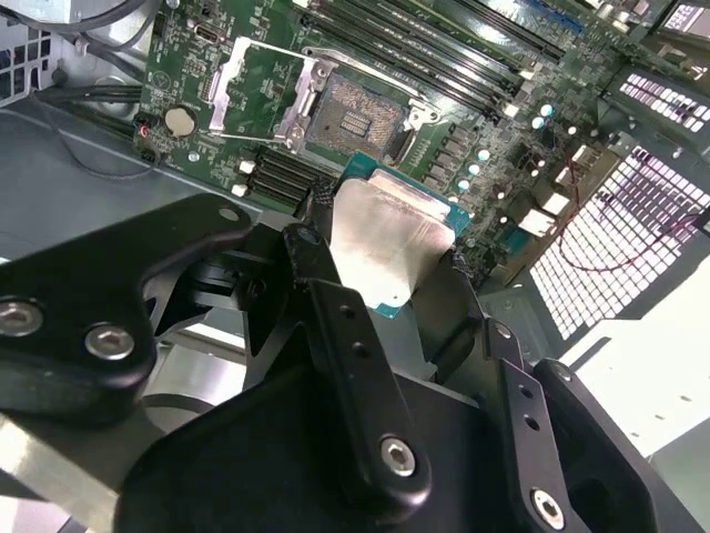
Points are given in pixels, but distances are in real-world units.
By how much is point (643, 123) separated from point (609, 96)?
40 mm

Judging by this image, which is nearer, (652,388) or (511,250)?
(511,250)

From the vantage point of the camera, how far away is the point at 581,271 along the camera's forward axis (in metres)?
0.284

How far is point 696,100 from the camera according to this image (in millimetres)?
222

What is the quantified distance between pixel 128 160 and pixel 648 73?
13.69 inches

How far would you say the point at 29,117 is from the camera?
1.005ft

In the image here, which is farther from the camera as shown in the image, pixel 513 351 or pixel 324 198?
pixel 324 198

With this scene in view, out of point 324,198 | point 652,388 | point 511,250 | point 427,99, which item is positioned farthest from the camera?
point 652,388

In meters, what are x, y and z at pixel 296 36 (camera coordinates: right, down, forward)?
(-0.036, -0.146, 0.279)

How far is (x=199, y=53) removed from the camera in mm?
287

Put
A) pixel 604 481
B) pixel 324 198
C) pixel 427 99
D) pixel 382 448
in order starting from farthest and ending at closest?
pixel 427 99 > pixel 324 198 > pixel 604 481 > pixel 382 448

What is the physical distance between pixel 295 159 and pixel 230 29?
0.307 feet

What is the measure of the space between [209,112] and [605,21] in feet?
0.838

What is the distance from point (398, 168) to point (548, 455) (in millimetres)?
274

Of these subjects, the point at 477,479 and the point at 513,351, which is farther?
the point at 513,351

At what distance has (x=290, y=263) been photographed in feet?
0.327

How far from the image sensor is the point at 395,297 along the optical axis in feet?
0.495

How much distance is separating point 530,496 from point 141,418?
0.195 ft

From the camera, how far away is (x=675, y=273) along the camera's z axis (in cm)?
21.7

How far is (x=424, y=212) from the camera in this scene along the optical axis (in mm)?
143

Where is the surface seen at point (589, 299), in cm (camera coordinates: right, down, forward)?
(14.6, 2.1, 26.9)

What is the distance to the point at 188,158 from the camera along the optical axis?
329 millimetres

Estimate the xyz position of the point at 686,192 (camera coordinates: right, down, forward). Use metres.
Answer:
(0.178, -0.038, 0.232)
